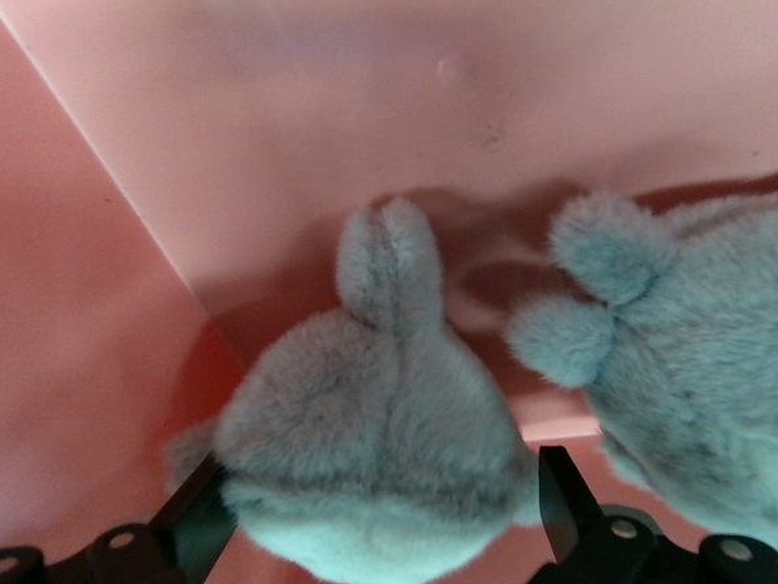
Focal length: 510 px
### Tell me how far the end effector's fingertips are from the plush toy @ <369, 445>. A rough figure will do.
4 cm

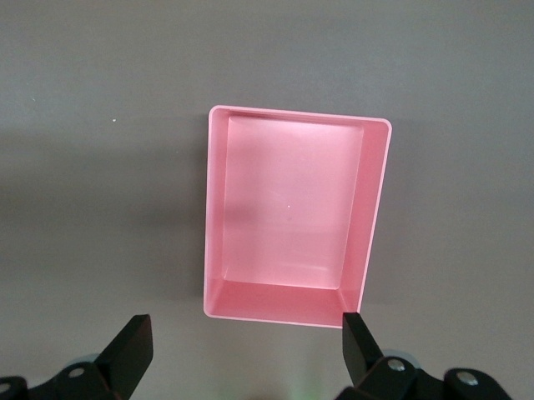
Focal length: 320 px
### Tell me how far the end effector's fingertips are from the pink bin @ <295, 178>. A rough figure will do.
39 cm

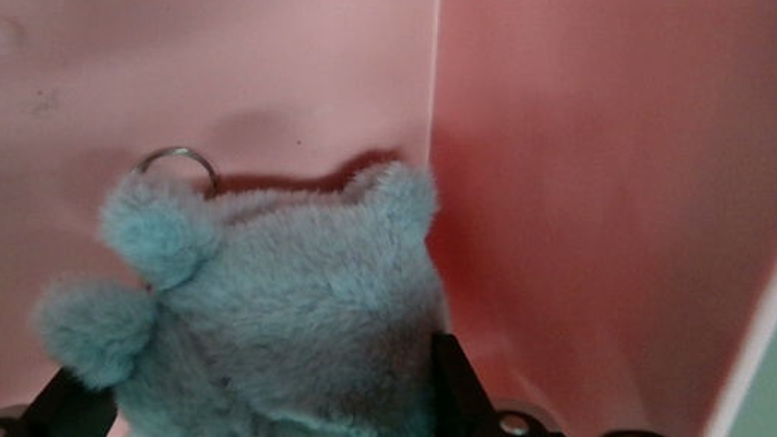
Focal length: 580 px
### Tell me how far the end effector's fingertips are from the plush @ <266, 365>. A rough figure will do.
5 cm

